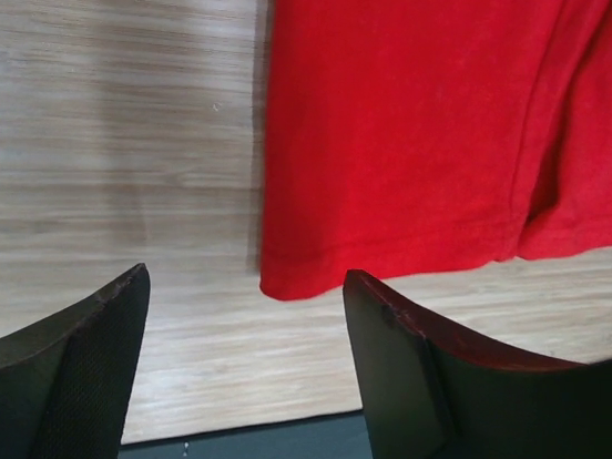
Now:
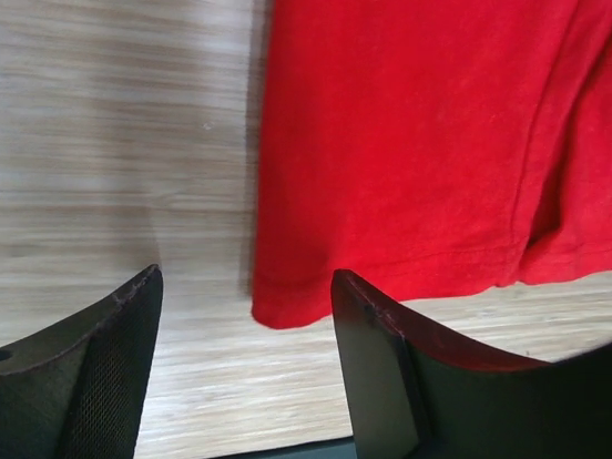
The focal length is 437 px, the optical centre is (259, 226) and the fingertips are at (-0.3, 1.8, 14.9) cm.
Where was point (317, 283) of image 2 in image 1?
[323, 258]
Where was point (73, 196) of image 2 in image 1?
[92, 175]
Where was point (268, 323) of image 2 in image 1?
[277, 296]
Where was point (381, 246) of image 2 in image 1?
[384, 222]
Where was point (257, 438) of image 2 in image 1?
[267, 410]
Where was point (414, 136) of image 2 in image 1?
[413, 115]
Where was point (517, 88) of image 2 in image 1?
[513, 66]
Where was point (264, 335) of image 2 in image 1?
[273, 309]
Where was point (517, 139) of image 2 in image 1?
[514, 116]
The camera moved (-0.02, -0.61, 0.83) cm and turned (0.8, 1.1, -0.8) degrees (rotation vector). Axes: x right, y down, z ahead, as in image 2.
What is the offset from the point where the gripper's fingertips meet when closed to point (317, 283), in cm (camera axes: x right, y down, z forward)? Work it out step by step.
Match in image 1: (323, 258)
Lens distortion: small
Corrected for the turn = (323, 258) rotated by (-0.8, -1.1, 0.8) degrees = (314, 265)
Shift in y = 265 − 283 = -18 px
Pixels from centre = 265 − 226 = 39 px
Depth = (focal length × move down − pixels from centre × move ahead) ÷ shift = (437 × (-0.61) − 39 × 0.83) ÷ (-18) = (-266.57 − 32.37) ÷ (-18) = -298.94 ÷ (-18) = 16.6 cm
Right of the camera = (x − centre x) × depth ÷ focal length = (317 − 259) × 16.6 ÷ 437 = 2.2 cm
Down from the camera = (y − centre y) × depth ÷ focal length = (283 − 226) × 16.6 ÷ 437 = 2.2 cm
Offset = (right, down, depth) − fingertips = (2.2, 2.2, 16.6) − (-0.3, 1.8, 14.9) = (2.5, 0.4, 1.7) cm
If I closed now, would that point be between the fingertips? maybe
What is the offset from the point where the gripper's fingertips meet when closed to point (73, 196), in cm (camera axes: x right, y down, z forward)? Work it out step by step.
Match in image 1: (92, 175)
Lens distortion: small
Corrected for the turn = (92, 175) rotated by (-0.8, -1.1, 0.8) degrees = (83, 178)
Shift in y = 178 − 196 = -18 px
Pixels from centre = 178 − 226 = -48 px
Depth = (focal length × move down − pixels from centre × move ahead) ÷ shift = (437 × (-0.61) − (-48) × 0.83) ÷ (-18) = (-266.57 − (-39.84)) ÷ (-18) = -226.73 ÷ (-18) = 12.6 cm
Right of the camera = (x − centre x) × depth ÷ focal length = (73 − 259) × 12.6 ÷ 437 = -5.4 cm
Down from the camera = (y − centre y) × depth ÷ focal length = (196 − 226) × 12.6 ÷ 437 = -0.9 cm
Offset = (right, down, depth) − fingertips = (-5.4, -0.9, 12.6) − (-0.3, 1.8, 14.9) = (-5.1, -2.7, -2.3) cm
If I closed now, would that point be between the fingertips? no
